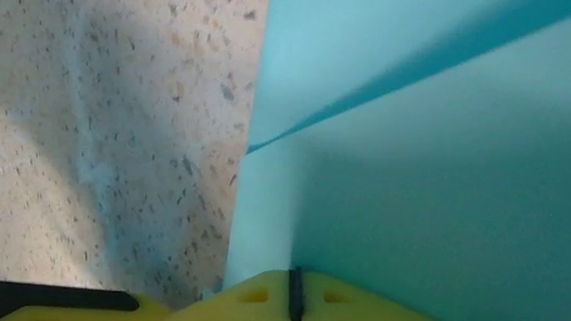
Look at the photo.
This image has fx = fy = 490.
How far are the gripper fingertips from the light-blue paper at [468, 151]?
~4.7 cm
